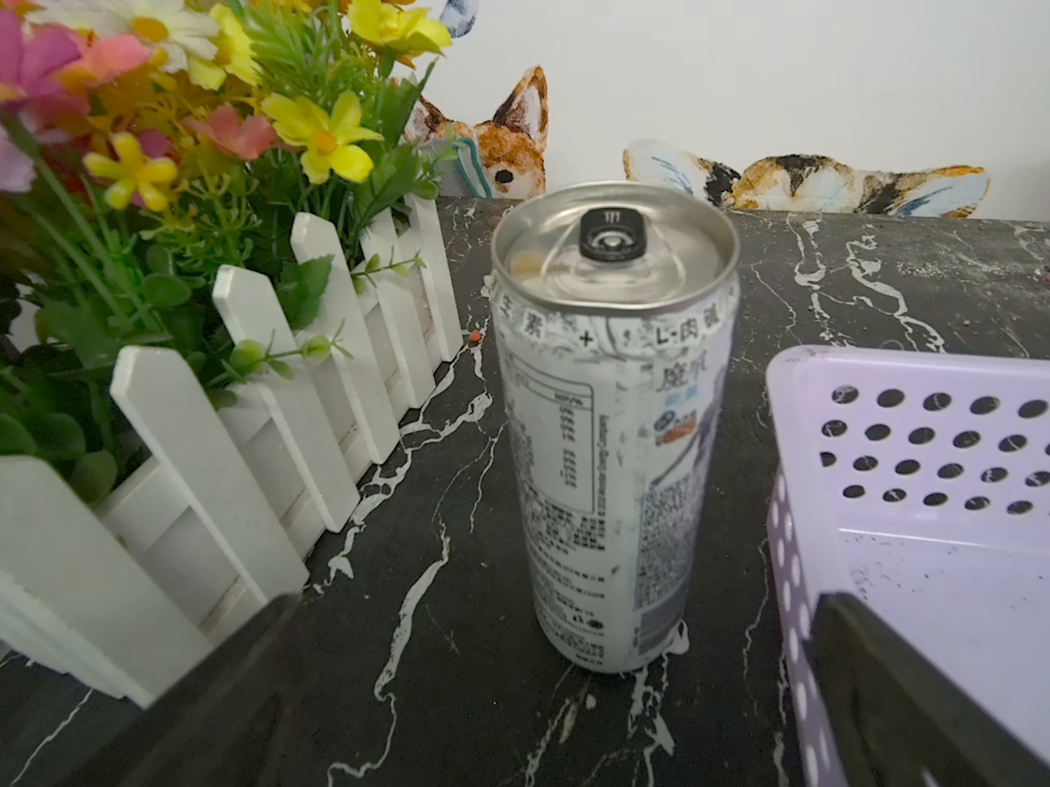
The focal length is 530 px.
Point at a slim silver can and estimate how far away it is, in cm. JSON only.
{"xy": [617, 284], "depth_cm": 10.6}
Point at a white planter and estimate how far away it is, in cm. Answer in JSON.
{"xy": [116, 591], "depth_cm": 13.8}
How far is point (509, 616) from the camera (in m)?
0.198
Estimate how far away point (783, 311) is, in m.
0.337
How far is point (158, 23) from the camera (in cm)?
15.3
